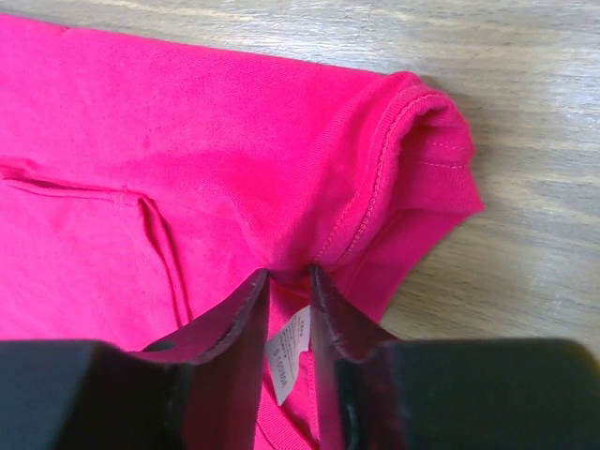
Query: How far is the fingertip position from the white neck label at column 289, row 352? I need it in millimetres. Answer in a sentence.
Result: The Euclidean distance from the gripper fingertips to the white neck label at column 289, row 352 is 30 mm.
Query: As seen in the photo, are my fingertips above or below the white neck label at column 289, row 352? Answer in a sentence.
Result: The fingertips appear above the white neck label at column 289, row 352 in the photo.
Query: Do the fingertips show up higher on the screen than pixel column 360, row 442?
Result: Yes.
